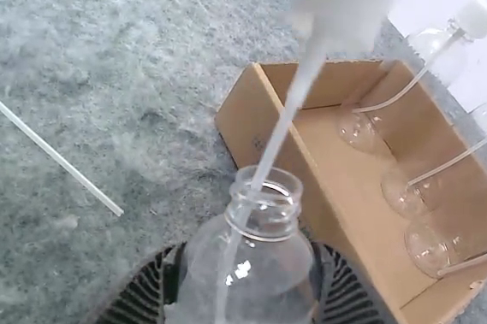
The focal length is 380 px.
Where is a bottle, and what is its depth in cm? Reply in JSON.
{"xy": [270, 299], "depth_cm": 11.4}
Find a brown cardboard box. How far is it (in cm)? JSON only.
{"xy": [367, 218], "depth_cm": 27.2}
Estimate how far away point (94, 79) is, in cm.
22.4
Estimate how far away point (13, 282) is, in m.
0.157
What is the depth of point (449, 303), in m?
0.205
